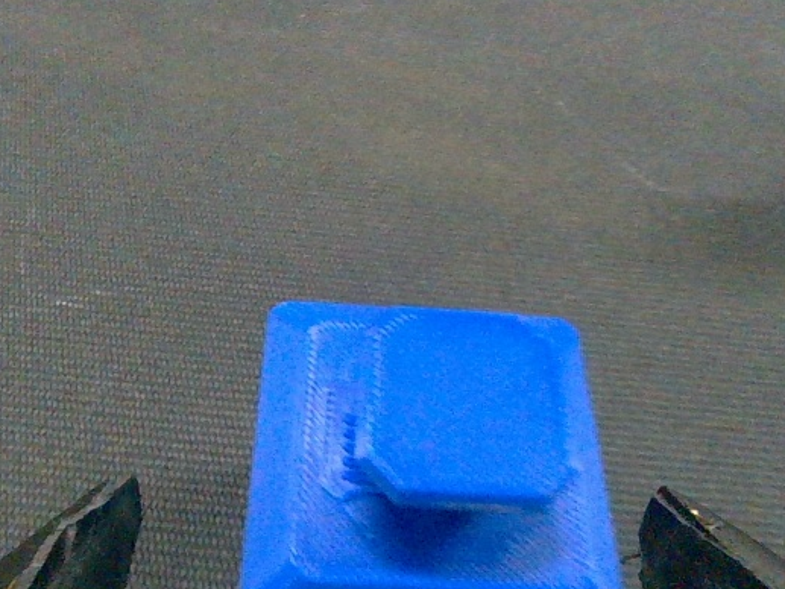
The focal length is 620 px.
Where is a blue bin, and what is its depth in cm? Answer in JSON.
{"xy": [377, 535], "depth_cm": 7.2}
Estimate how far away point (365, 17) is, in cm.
25.3
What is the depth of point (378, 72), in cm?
23.5
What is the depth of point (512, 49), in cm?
24.8
